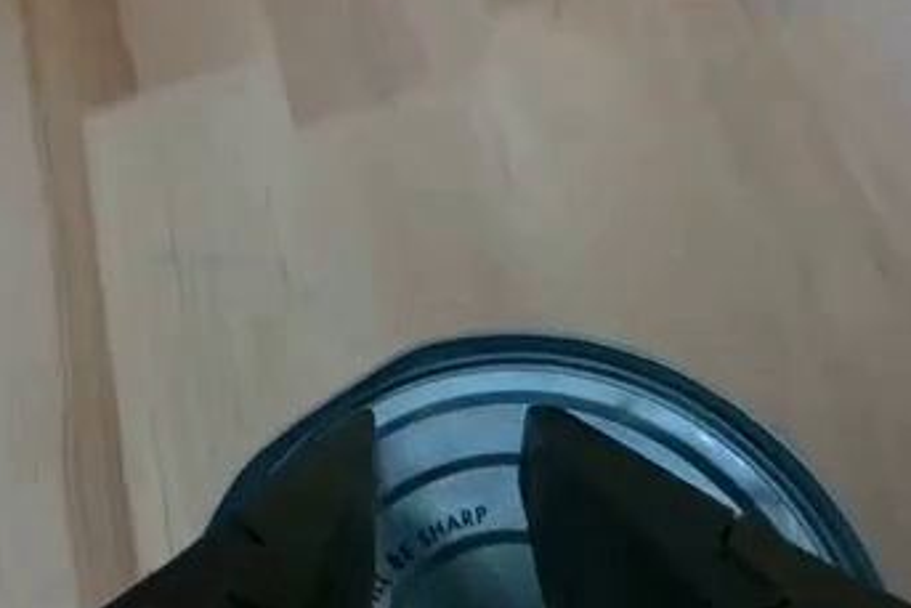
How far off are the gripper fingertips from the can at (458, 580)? The fingertips are 2 cm from the can at (458, 580).
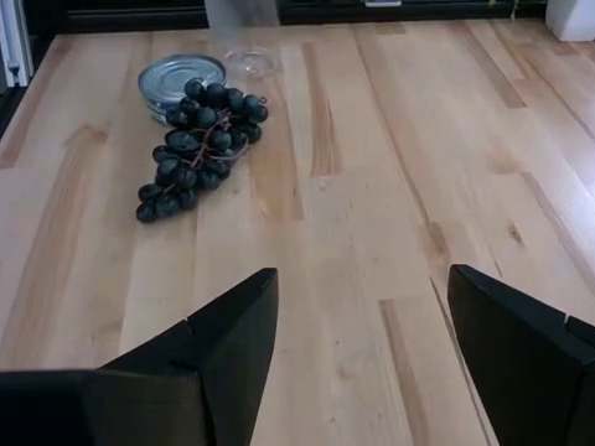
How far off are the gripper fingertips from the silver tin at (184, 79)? The fingertips are 36 cm from the silver tin at (184, 79).
